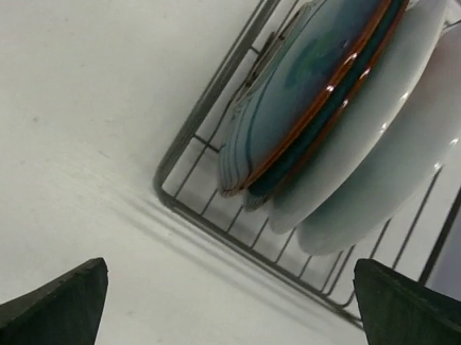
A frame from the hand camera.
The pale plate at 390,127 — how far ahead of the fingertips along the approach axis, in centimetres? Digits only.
11.5
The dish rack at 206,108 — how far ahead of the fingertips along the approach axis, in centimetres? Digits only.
26.5
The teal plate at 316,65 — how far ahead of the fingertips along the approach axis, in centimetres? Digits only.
13.0
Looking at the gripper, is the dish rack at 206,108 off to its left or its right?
left
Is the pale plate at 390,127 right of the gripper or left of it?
right
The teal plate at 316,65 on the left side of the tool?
no
